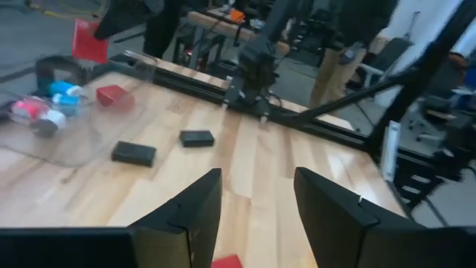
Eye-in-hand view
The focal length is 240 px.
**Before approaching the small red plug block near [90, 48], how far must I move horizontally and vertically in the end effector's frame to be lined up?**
To center the small red plug block near [90, 48] on the tool axis, the gripper moves 23.8 centimetres to the left and 5.8 centimetres up.

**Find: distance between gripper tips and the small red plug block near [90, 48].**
About 37.9 centimetres from the small red plug block near [90, 48].

